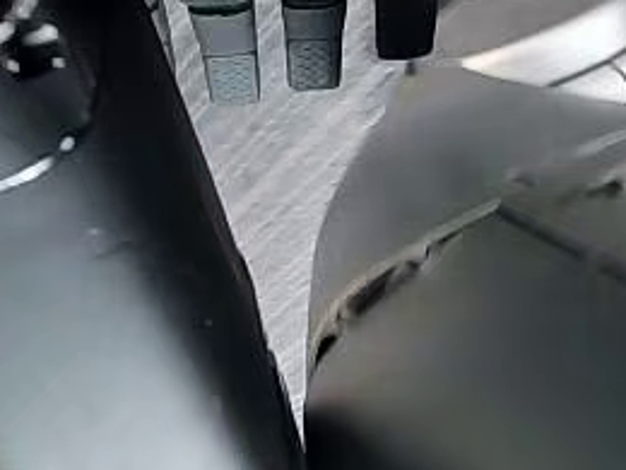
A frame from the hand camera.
Prompt: Find the depth of the spot at pixel (475, 244). Report lengths in cm. Format: JSON
Response: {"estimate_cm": 10.7}

Prompt: Taking the spot at pixel (90, 104) as the reference, how far behind it is the spot at pixel (412, 372) in depth in cm? Format: JSON
Response: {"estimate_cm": 3.3}

Prompt: Distance of the spot at pixel (179, 461) from the lens in cm? Format: JSON
Response: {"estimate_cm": 7.6}

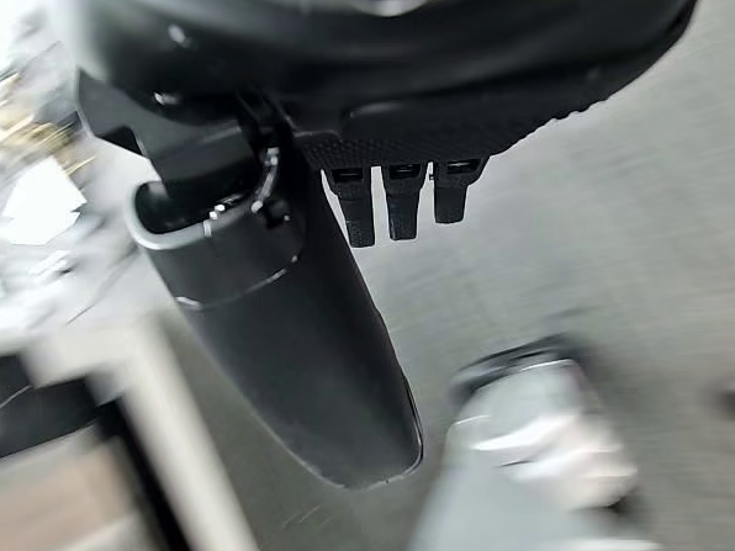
Prompt: Find the depth of the spot at pixel (527, 210). Report lengths in cm. Format: JSON
Response: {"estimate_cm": 59.8}

Prompt: Taking the spot at pixel (136, 207) as the reference, how far behind it is the spot at pixel (385, 423) in depth in cm? Format: JSON
Response: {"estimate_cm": 3.0}

Prompt: Distance of the spot at pixel (722, 276) from the lens in cm? Format: JSON
Response: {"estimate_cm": 51.1}

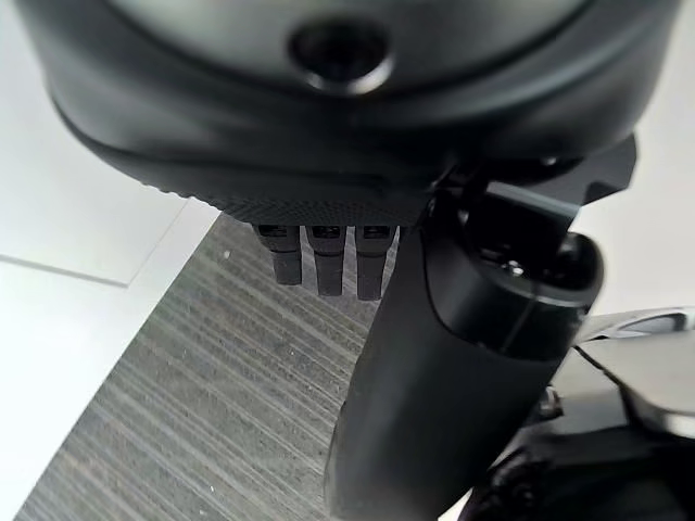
Prompt: Find the depth of the spot at pixel (339, 488). Report lengths in cm. Format: JSON
Response: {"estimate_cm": 10.4}

Prompt: Taking the spot at pixel (579, 469) as the reference, how far behind it is the spot at pixel (119, 354) in depth in cm? Format: JSON
Response: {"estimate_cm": 53.3}

Prompt: Distance of the spot at pixel (289, 485) from the lens in cm? Format: JSON
Response: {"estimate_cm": 55.8}

